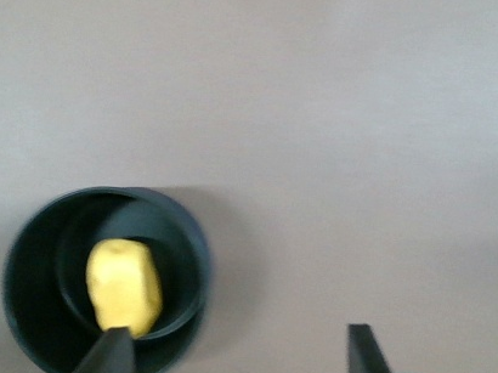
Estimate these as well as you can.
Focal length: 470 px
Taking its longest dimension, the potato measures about 3 in.
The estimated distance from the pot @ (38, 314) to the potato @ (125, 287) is 3 in.
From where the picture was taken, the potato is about 16 in away.
